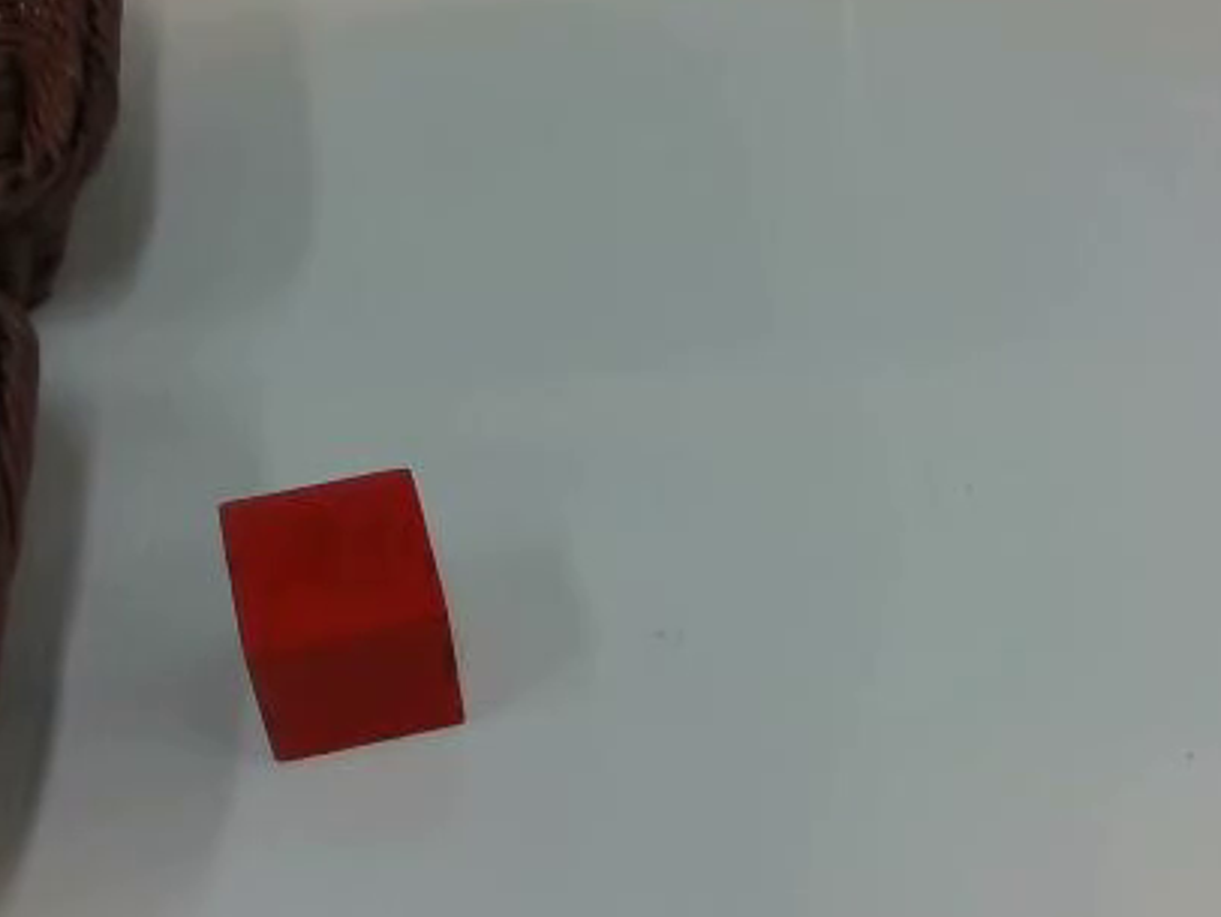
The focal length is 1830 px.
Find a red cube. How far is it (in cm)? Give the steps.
Position in the image: (332, 563)
Endpoints: (316, 487), (366, 741)
Apparent size = √((366 − 316)² + (741 − 487)²) = 259 px
True size ≈ 6.5 cm
Distance = focal length × true size ÷ apparent size = 1830 × 6.5 ÷ 259 = 45.9 cm
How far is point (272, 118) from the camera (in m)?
0.636
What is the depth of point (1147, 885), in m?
0.436
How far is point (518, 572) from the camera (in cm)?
50.3
